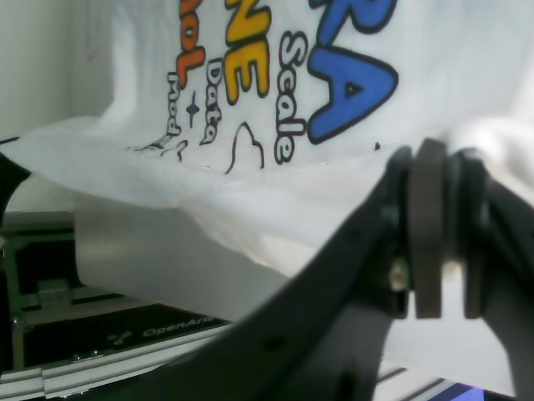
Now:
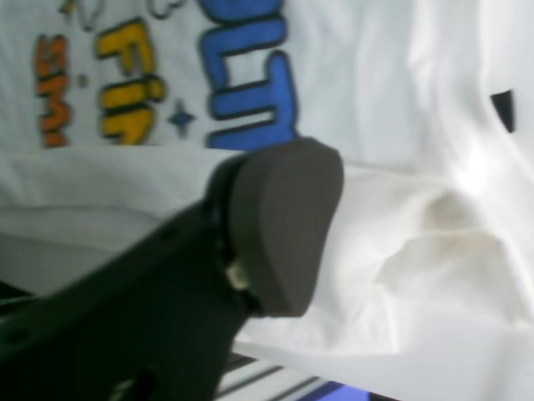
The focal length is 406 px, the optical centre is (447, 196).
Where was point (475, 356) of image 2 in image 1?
out of view
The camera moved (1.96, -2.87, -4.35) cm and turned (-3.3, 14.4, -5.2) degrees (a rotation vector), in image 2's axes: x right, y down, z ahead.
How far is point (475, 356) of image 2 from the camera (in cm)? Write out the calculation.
In image 1: out of view, so can't triangulate
Estimated depth ≈ 19.1 cm
